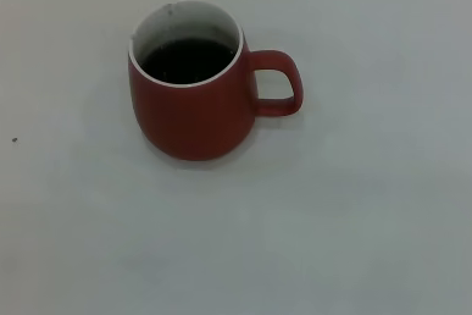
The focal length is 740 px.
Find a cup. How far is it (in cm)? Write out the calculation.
Location: (192, 97)
Opposite edges: (164, 7), (243, 139)
Size in the image = √((243 - 164)² + (139 - 7)²) = 154 px
Actual size ≈ 11.2 cm
Distance = focal length × actual size / size in the image = 740 × 11.2 / 154 = 53.8 cm
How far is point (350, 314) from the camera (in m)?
0.517
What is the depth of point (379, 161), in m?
0.582
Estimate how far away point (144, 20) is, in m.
0.530
